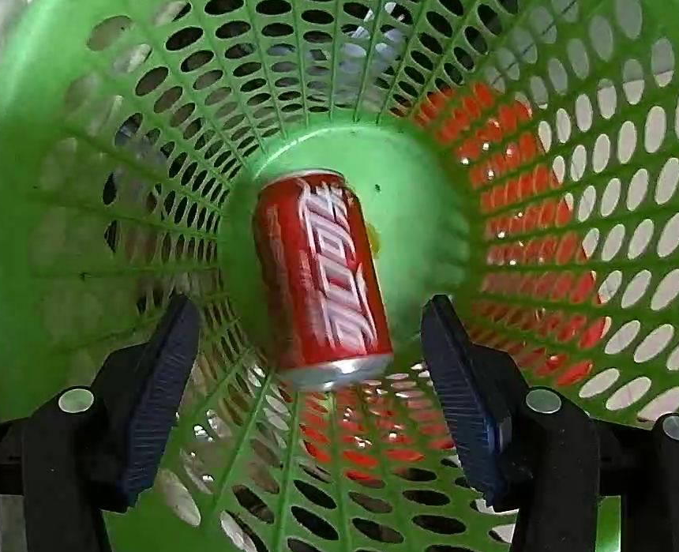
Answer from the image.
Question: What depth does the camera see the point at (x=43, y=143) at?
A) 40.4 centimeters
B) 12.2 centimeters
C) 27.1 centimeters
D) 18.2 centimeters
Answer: B

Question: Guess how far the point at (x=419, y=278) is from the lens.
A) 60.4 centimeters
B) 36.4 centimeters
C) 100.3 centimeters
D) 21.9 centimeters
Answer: B

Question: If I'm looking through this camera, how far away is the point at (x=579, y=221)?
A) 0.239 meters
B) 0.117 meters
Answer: A

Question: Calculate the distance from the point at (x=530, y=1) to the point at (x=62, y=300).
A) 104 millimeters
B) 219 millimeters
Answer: B

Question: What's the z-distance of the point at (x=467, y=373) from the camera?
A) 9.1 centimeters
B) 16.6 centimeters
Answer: A

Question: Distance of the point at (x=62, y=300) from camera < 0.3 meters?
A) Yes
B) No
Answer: A

